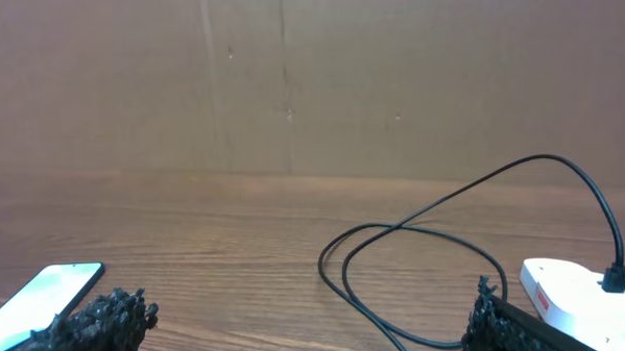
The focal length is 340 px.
### Distance from the jaw tips to the phone along the approach axis? (Unit: centimeters) A rough figure will do. Reply in plain English.
Close to 22 centimeters.

### Does the phone appear on the left or right relative to the tool tip? Reply in plain English.
From what I can see, left.

